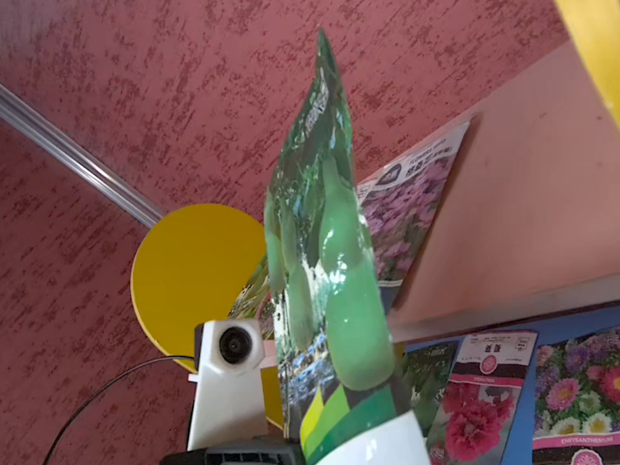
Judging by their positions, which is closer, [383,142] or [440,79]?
[440,79]

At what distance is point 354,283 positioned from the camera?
0.482 ft

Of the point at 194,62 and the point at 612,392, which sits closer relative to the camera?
the point at 612,392

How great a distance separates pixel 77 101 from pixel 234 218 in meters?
0.409

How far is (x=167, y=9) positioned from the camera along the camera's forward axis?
60.0 cm

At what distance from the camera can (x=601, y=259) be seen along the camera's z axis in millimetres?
149

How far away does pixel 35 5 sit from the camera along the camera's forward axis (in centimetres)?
69.5

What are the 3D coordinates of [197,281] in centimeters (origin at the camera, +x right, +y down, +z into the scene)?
(-13.2, 5.7, 54.2)

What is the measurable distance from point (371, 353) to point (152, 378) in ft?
2.651

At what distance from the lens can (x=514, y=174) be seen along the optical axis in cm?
23.2

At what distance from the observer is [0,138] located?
2.847 ft

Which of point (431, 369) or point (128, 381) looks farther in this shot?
point (128, 381)

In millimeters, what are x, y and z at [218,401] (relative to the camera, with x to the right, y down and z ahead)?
(-54, 96, 264)

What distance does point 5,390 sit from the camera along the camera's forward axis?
73.0cm

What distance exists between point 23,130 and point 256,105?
20.08 inches

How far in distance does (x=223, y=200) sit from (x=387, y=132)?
368 mm

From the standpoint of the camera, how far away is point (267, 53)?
1.904 ft

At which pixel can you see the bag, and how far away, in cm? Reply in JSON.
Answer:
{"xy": [330, 296], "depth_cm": 15.8}
